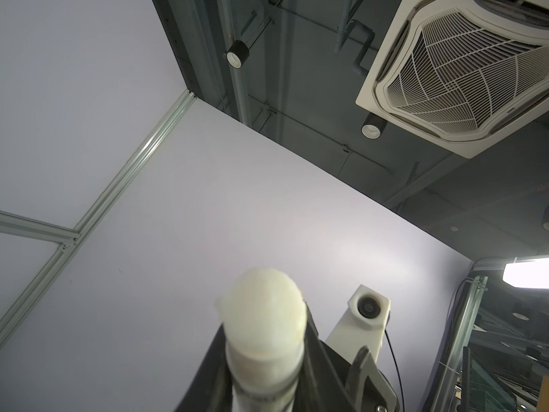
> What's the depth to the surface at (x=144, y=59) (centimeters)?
59.6 cm
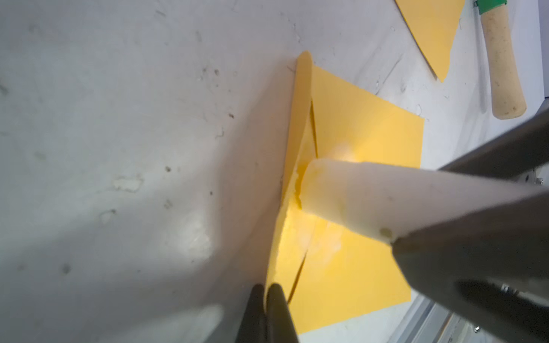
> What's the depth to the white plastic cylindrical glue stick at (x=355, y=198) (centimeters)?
8.8 cm
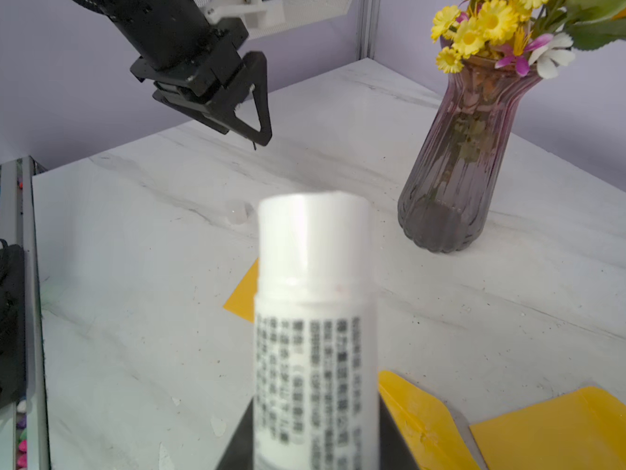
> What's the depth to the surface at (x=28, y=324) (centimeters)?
34.5 cm
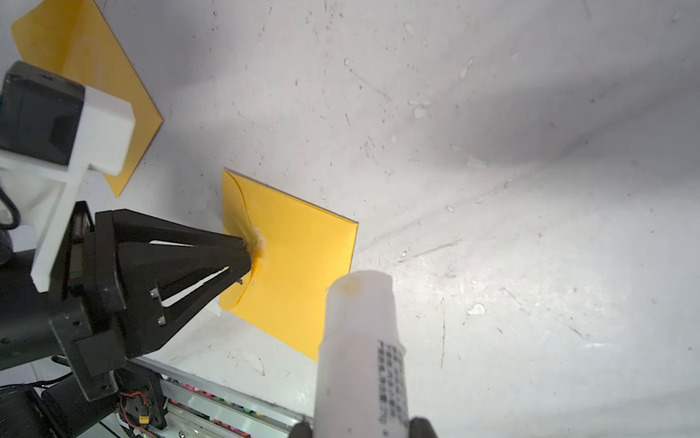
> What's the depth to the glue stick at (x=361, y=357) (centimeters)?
8.9 cm
